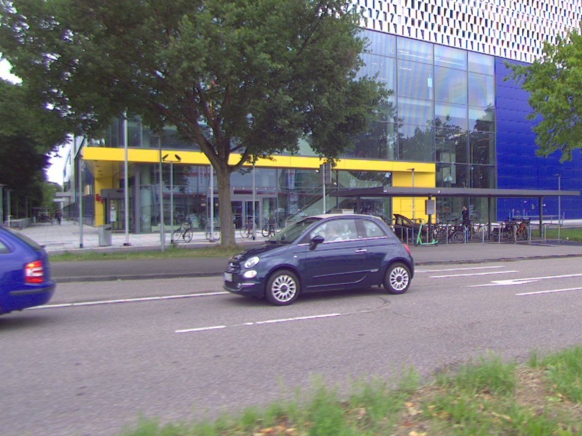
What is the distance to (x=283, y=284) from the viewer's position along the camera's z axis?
844cm

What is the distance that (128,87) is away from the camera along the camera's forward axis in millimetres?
16517

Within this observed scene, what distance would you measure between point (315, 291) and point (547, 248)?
1416 cm

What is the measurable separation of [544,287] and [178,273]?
8635 millimetres

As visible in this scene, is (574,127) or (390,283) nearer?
(390,283)

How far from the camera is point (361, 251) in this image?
356 inches

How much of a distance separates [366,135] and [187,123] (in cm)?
3694

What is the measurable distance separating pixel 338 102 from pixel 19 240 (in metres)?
14.6

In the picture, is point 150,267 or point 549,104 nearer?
point 150,267

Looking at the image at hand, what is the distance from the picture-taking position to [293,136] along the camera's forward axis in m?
16.3

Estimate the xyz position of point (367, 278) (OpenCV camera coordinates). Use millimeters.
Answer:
(1424, 1069, 9223)

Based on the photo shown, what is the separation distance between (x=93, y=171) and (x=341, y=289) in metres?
43.1

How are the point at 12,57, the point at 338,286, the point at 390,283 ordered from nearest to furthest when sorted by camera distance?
the point at 390,283, the point at 338,286, the point at 12,57

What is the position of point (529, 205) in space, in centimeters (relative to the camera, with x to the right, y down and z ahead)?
(2366, -121, 4738)

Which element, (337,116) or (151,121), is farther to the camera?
(151,121)

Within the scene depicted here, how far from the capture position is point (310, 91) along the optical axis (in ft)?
52.3

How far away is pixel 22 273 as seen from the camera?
23.5 feet

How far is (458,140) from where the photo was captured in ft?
186

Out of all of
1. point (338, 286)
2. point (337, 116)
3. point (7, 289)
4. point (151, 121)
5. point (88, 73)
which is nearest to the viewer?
point (7, 289)

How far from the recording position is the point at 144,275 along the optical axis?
12751mm

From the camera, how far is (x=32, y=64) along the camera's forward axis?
14260mm

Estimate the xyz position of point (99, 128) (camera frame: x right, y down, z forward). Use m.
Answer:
(-7.52, -3.46, 21.41)

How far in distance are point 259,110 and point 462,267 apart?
8.67m
